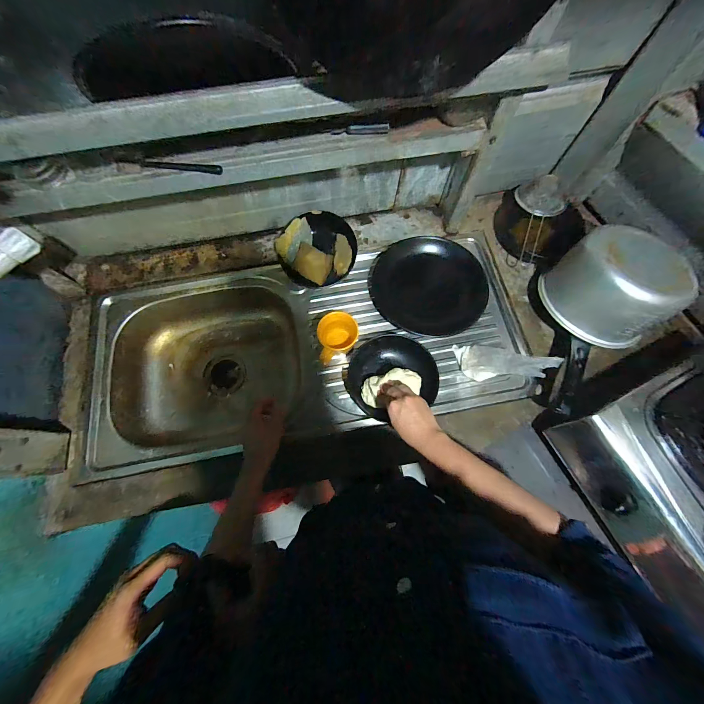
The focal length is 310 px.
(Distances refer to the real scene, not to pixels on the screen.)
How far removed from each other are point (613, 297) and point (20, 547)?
42.90 inches

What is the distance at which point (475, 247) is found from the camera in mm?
752

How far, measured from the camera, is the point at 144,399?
707 mm

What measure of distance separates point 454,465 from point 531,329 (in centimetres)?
39.6

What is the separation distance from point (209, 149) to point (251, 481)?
52.5cm

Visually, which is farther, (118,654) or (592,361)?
(592,361)

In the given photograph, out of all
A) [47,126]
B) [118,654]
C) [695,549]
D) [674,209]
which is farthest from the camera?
[674,209]

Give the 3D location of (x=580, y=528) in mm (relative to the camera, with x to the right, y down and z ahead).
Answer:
(281, 218, 376)

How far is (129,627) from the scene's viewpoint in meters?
0.351

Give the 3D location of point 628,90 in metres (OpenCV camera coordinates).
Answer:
(0.493, -0.466, 0.546)

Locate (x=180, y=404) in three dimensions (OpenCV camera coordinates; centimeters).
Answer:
(-41.7, 12.8, 74.2)

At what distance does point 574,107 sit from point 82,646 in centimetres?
113.3

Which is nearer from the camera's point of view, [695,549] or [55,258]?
[695,549]

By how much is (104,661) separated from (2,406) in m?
0.419

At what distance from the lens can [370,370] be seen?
0.640m

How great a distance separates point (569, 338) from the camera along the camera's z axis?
62.1cm

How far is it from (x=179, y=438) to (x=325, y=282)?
19.21 inches

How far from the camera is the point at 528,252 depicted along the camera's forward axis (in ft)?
2.280

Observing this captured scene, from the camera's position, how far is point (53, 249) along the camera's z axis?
2.077ft

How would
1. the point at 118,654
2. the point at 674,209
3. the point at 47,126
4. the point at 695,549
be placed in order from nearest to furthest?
the point at 118,654 → the point at 47,126 → the point at 695,549 → the point at 674,209

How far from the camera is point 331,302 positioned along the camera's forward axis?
722 mm

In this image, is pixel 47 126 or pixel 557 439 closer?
pixel 47 126

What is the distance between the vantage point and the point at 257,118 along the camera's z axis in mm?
416
